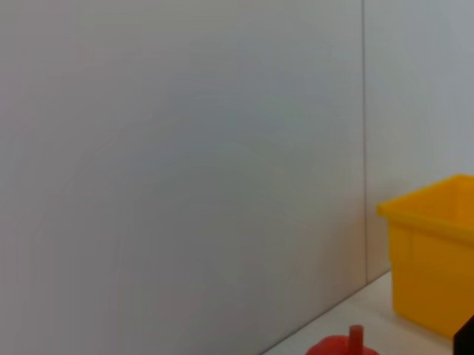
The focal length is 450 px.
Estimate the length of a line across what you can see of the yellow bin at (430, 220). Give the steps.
True span ≈ 13.5 cm
Edges: (425, 188), (425, 326)
Apparent span = 326 - 188 = 138 px
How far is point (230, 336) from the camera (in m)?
0.392
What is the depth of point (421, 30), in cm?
51.5
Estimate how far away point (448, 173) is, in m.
0.613
